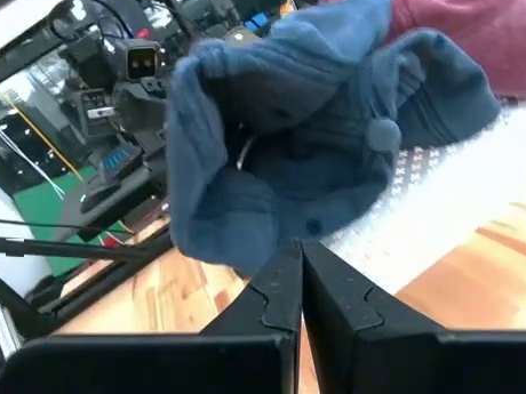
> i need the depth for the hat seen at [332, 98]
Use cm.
That's 19.5cm.
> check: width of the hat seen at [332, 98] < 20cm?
yes
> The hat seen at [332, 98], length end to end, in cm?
It's 16.5cm long.
